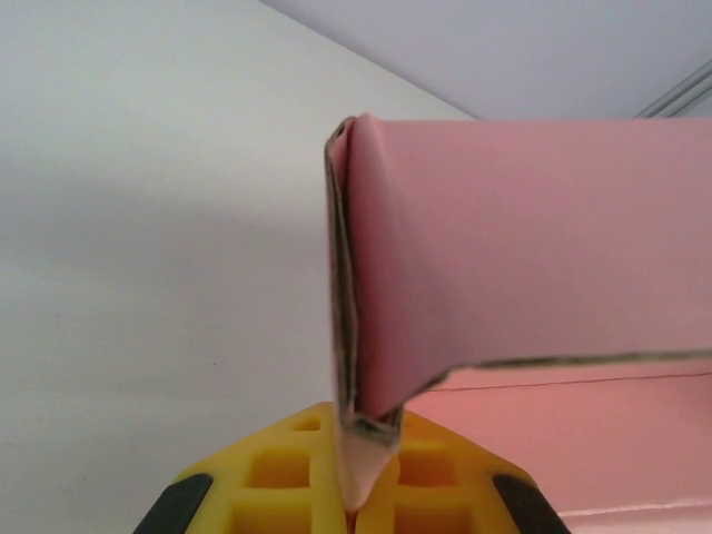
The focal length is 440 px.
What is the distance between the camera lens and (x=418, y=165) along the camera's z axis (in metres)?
0.08

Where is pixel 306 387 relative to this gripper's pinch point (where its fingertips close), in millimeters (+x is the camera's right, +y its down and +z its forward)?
(-30, 38, 170)

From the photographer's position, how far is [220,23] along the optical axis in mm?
405

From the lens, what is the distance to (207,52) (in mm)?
372

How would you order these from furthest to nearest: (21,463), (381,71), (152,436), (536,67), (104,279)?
(536,67) → (381,71) → (104,279) → (152,436) → (21,463)

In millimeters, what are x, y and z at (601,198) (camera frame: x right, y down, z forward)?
(42, -12, 73)

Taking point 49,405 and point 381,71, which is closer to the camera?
point 49,405

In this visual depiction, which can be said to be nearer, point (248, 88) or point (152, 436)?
point (152, 436)

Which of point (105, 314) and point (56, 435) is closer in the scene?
point (56, 435)

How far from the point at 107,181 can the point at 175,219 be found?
0.04 metres

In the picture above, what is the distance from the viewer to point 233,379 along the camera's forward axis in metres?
0.24

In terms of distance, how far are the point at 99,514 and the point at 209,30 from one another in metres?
0.38

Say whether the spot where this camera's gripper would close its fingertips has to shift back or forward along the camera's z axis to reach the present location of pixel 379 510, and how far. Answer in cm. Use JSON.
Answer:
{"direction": "back", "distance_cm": 3.7}

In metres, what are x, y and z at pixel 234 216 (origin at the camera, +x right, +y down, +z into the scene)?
(-0.081, -0.035, 0.298)

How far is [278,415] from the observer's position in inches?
9.61

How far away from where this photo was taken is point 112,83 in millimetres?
297

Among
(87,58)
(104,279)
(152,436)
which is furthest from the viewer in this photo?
(87,58)

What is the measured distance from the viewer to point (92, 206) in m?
0.24

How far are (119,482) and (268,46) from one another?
1.303ft

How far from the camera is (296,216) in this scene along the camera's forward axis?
33.2 cm

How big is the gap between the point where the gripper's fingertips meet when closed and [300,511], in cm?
3.6

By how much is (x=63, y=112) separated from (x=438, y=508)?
30.8cm

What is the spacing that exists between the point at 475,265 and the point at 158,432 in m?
0.20

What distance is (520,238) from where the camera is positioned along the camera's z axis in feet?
0.22

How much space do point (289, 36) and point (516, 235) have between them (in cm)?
47.5

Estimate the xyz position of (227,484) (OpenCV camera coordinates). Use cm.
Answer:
(-1.8, 3.1, 6.2)

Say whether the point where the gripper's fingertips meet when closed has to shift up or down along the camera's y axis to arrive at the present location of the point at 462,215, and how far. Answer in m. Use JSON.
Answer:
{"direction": "up", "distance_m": 0.043}
